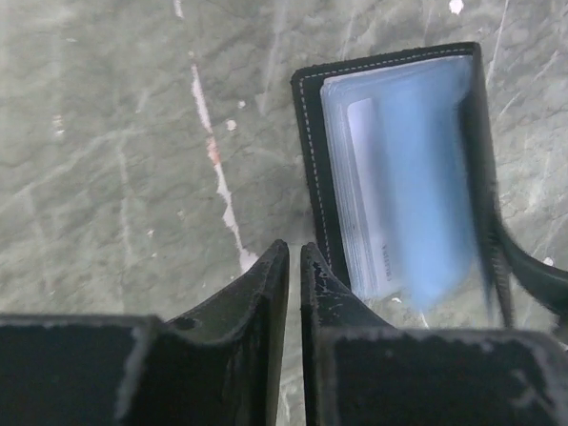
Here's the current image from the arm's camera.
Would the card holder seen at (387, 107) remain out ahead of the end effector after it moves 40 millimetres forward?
Yep

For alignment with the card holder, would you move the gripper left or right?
The lateral correction needed for the card holder is to the right.

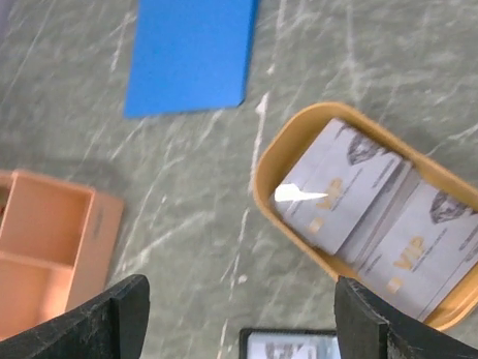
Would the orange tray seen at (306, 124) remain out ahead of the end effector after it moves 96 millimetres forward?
Yep

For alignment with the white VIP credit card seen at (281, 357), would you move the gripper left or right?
The lateral correction needed for the white VIP credit card seen at (281, 357) is to the right.

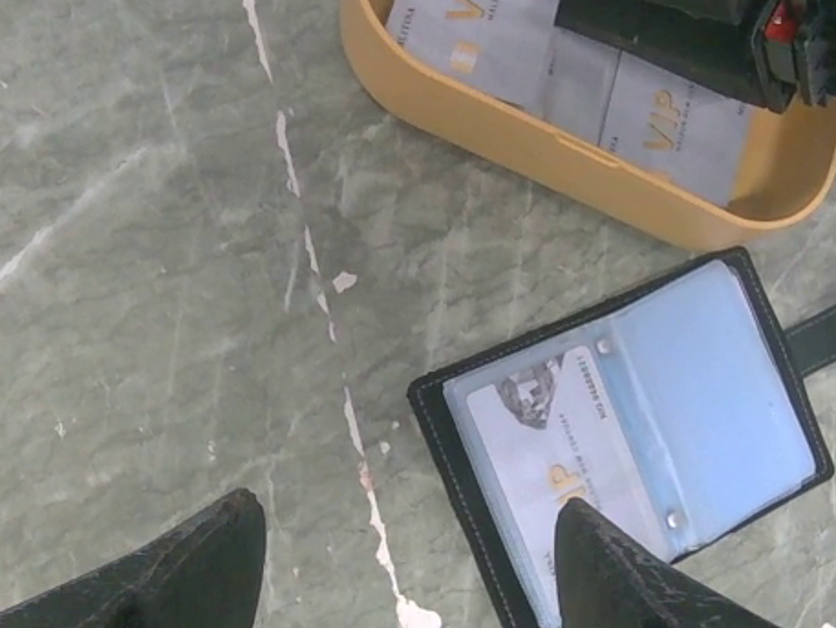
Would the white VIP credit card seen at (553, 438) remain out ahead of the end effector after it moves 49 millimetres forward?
Yep

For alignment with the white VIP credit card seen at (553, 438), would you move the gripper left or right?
The lateral correction needed for the white VIP credit card seen at (553, 438) is to the right.

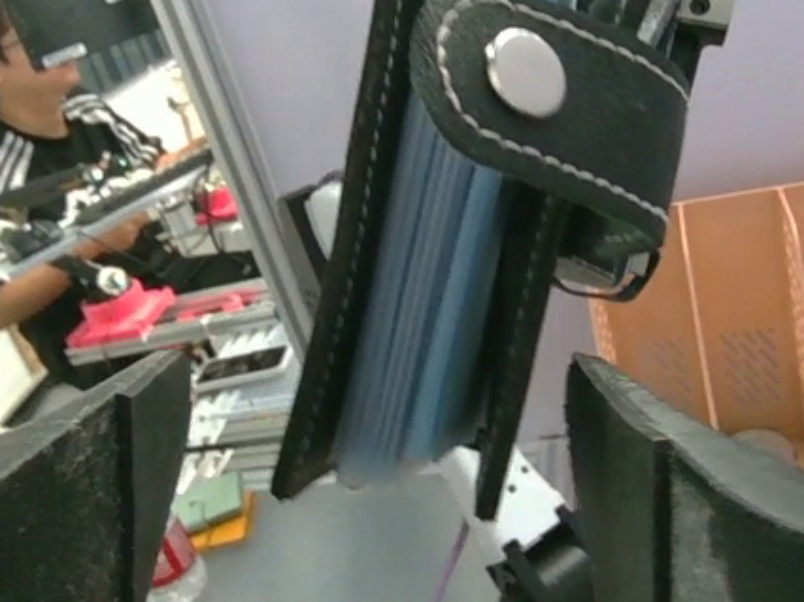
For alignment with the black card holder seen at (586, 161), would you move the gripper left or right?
The lateral correction needed for the black card holder seen at (586, 161) is to the right.

